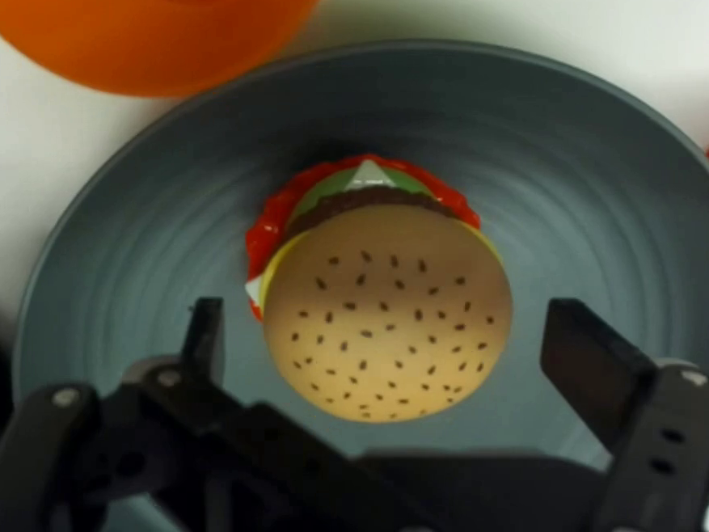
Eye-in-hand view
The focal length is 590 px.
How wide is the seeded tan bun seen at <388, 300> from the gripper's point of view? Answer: about 6.5 cm
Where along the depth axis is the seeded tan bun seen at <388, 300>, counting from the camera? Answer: about 14.7 cm
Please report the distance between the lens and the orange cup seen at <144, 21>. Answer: about 16.4 cm
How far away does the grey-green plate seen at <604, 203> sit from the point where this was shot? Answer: about 19.7 cm
